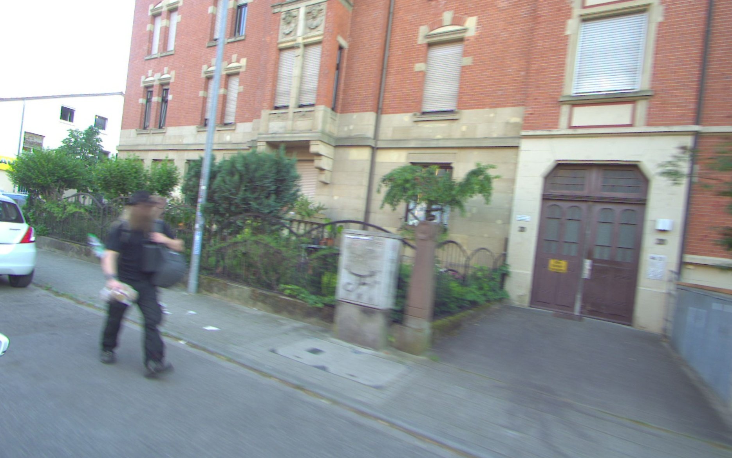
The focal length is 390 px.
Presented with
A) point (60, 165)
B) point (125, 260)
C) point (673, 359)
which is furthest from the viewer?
point (60, 165)

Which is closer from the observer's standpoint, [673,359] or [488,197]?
[673,359]

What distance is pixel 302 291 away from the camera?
6290 millimetres

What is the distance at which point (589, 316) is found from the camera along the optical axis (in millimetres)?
9338

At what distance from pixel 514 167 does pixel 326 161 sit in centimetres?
588

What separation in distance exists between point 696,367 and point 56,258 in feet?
44.3

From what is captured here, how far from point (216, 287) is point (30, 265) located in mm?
2855

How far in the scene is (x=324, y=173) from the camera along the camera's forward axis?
42.8 feet

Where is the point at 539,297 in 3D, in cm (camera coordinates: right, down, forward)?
(455, 173, 1001)

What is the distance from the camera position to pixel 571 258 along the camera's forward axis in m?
9.71

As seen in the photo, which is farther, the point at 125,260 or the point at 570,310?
the point at 570,310

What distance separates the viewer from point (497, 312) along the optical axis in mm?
8750

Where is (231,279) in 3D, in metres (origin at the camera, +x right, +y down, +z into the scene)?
(-2.58, 0.93, 7.42)

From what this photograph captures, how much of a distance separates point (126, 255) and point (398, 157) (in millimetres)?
9577

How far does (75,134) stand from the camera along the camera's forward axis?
3467 cm

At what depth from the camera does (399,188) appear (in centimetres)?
893

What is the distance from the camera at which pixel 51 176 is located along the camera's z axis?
11105mm

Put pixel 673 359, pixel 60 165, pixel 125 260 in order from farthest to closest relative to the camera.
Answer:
pixel 60 165, pixel 673 359, pixel 125 260

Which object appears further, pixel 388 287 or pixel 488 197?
pixel 488 197

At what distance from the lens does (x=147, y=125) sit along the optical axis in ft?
67.2

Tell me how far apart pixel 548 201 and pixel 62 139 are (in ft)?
130

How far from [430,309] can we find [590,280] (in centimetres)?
639

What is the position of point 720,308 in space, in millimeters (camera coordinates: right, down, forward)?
(4629, 1000, 4968)
